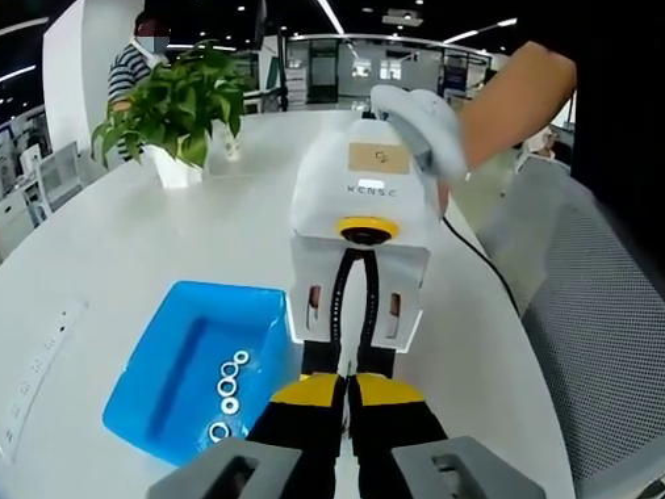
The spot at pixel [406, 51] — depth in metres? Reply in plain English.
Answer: Somewhere near 4.782 m.
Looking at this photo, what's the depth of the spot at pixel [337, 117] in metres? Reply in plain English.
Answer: Roughly 1.346 m from the viewpoint.
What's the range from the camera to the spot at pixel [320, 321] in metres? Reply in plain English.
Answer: About 0.162 m.
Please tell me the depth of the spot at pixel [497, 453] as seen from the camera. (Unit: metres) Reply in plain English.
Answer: I'd estimate 0.148 m.
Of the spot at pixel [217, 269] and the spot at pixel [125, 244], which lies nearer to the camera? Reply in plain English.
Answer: The spot at pixel [217, 269] is closest.
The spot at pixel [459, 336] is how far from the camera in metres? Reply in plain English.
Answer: Estimated at 0.255 m.
